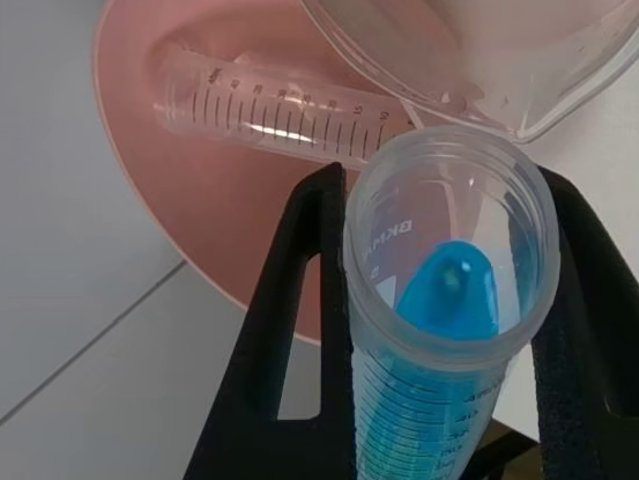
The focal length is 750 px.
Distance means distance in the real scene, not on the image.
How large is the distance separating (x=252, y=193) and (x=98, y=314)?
0.529 feet

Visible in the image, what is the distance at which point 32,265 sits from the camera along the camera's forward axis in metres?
0.378

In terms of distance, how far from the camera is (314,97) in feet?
0.863

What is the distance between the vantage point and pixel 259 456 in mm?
77

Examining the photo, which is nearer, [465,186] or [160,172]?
[465,186]

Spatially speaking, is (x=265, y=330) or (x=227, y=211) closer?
(x=265, y=330)

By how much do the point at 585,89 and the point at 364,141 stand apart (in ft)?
0.447

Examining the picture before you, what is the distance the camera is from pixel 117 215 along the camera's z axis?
41.5 cm

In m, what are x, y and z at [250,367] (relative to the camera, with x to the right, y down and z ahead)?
(-0.008, 0.015, 0.088)

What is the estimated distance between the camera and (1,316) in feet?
1.227

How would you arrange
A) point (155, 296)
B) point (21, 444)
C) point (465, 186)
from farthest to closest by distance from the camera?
point (155, 296), point (21, 444), point (465, 186)

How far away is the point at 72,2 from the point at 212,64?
0.098m

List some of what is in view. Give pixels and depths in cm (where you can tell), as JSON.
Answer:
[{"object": "empty tube", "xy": [276, 116], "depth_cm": 26.6}, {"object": "blue pigment tube", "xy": [438, 347]}, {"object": "bowl", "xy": [161, 152], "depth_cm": 30.5}]

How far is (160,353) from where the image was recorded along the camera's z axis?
1.659ft

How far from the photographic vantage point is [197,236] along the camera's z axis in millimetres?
313

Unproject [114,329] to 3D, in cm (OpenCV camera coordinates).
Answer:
(-12.0, 5.2, 45.3)

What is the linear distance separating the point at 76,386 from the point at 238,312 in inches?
6.25

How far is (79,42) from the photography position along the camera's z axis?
0.345 metres
